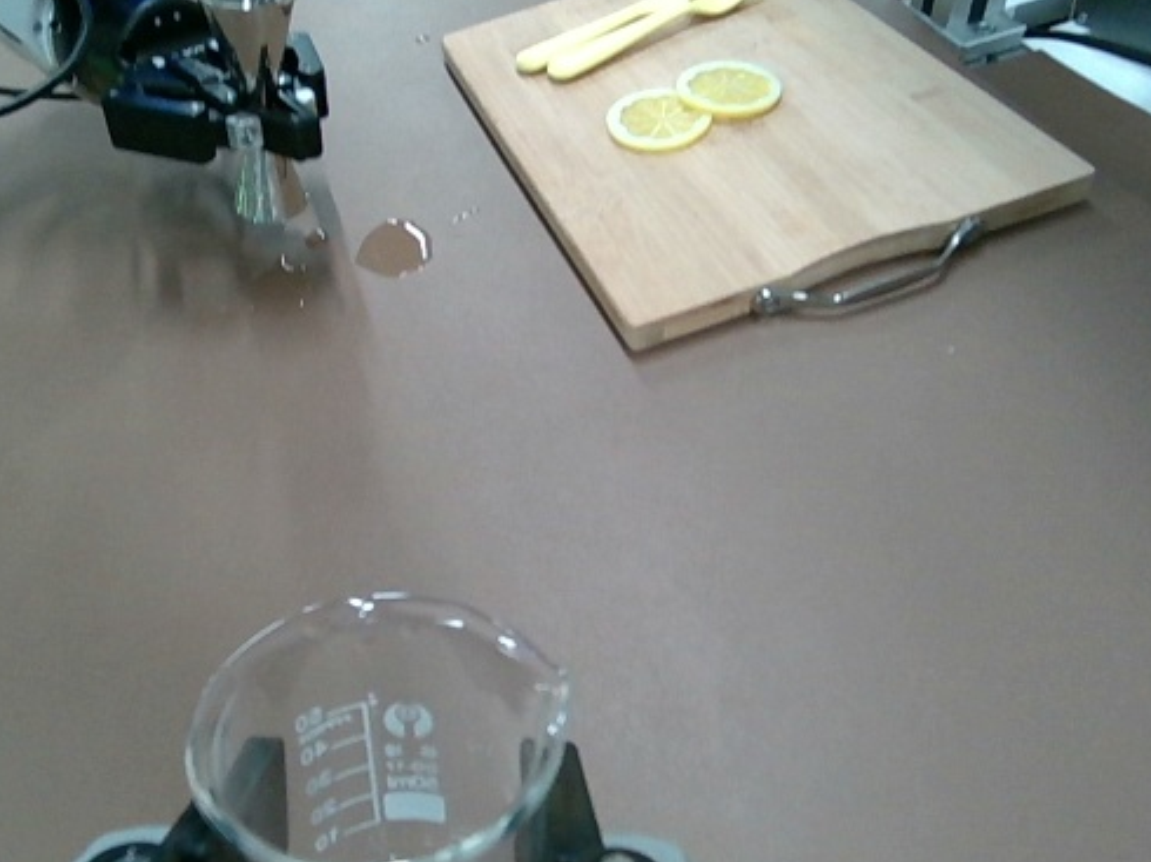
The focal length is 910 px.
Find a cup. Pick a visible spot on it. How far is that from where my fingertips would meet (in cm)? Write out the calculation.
Where the fingertips would meet: at (408, 791), depth ≈ 16.4 cm
Cup: at (412, 719), depth ≈ 18.4 cm
Ahead = object depth − fingertip depth = 18.4 − 16.4 = 2.0 cm
Right of the fingertips ≈ -0.1 cm
Down from the fingertips ≈ -0.7 cm
Total distance = √(ahead² + right² + down²) = √(2.0² + (-0.1)² + (-0.7)²) = 2.1 cm
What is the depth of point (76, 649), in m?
0.37
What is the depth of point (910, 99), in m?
0.48
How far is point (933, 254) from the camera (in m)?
0.43
